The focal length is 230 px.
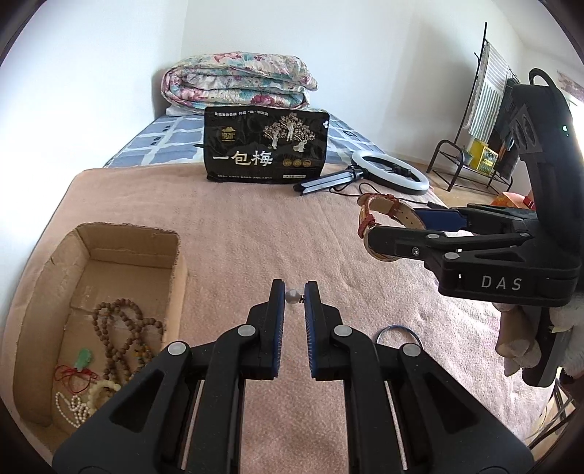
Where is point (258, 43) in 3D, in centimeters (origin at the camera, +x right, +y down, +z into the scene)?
(-21.7, -119.2, 104.7)

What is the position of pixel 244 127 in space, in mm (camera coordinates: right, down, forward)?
(-88, -188, 372)

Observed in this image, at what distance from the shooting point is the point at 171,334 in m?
0.154

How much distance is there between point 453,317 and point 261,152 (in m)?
0.429

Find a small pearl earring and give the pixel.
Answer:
(293, 294)

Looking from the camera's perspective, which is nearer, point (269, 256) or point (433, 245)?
point (433, 245)

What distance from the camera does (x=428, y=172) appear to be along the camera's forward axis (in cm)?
176.0

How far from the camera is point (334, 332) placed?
3.09 inches

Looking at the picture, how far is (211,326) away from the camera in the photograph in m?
0.208

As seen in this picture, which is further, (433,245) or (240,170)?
(240,170)

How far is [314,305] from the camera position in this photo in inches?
3.87

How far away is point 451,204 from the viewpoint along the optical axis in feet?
4.506

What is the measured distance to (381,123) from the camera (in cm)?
161.7

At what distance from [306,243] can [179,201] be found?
230 millimetres

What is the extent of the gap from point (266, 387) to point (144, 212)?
31.7cm

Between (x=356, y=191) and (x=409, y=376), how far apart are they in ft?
1.535

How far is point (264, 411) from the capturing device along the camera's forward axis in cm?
15.2

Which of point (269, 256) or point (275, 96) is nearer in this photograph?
point (269, 256)
